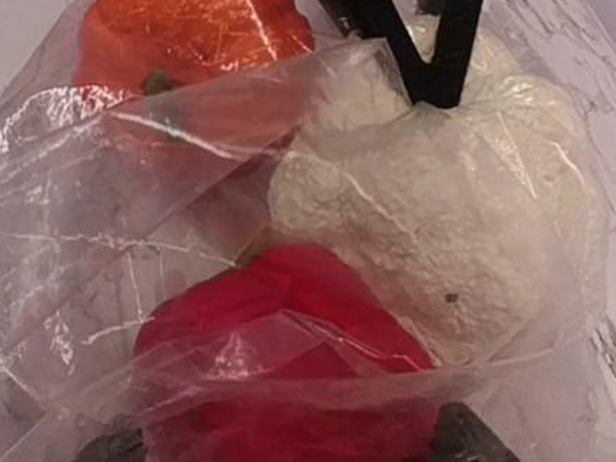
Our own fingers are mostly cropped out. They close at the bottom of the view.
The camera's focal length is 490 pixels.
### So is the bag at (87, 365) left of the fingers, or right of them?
I'd say left.

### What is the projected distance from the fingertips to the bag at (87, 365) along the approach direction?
Around 3.6 cm to go.

